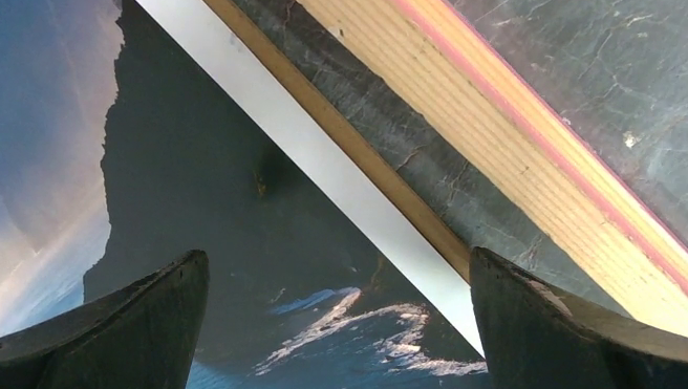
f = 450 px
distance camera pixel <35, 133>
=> 0.173 meters
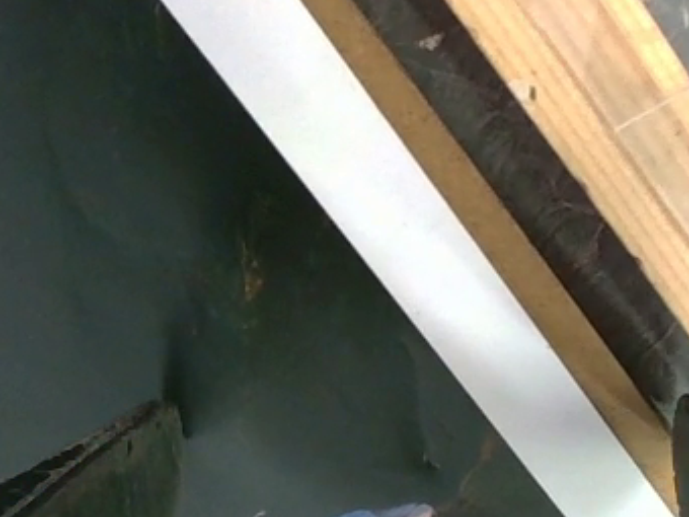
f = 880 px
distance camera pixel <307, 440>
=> 0.151 meters
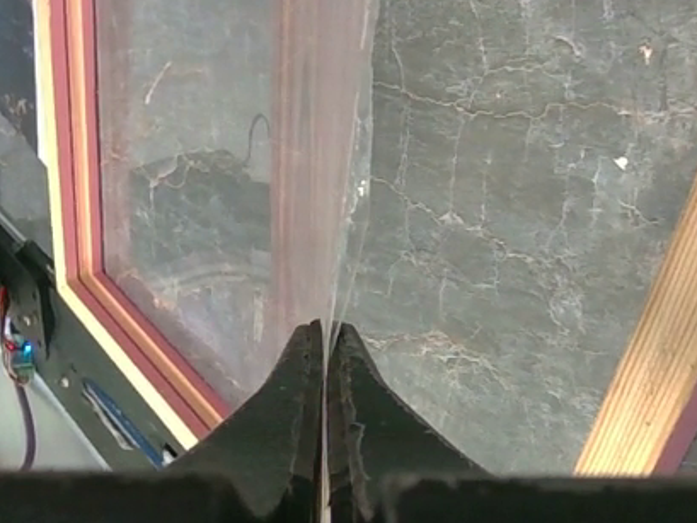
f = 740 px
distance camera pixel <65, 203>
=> 0.405 meters
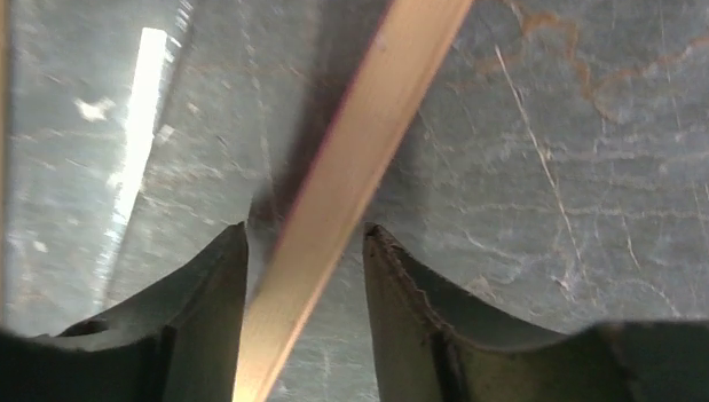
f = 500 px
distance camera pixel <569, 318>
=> 0.173 meters
